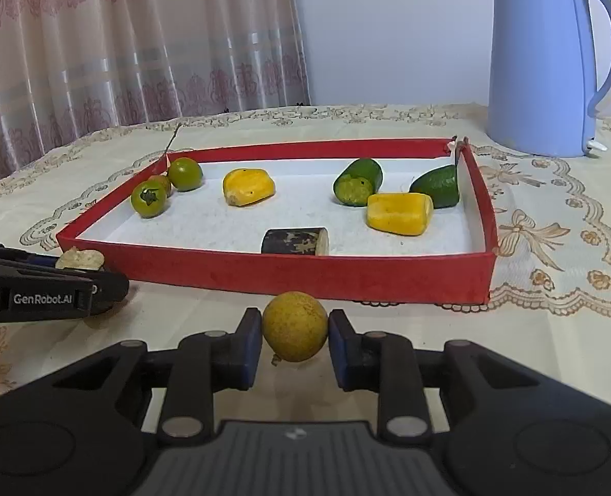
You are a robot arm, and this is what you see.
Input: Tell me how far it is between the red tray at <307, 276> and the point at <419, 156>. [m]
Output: Around 0.199 m.
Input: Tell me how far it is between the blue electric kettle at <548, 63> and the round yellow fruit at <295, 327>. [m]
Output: Around 0.414 m.
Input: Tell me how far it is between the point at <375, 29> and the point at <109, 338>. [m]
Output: Around 1.247 m.
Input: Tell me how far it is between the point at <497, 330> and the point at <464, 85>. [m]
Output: Around 1.093 m.
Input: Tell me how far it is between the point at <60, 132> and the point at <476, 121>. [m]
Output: Around 1.046 m.
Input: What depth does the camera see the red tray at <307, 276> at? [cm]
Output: Around 21.3 cm.
